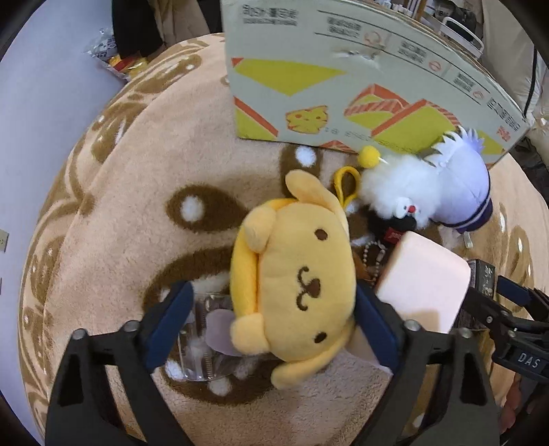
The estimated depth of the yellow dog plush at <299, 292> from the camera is 0.09m.
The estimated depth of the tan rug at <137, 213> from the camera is 0.14m.
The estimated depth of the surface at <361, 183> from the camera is 0.13m.
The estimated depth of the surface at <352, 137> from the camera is 0.13m.
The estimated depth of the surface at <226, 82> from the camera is 0.18m.
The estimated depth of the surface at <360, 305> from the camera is 0.09m.
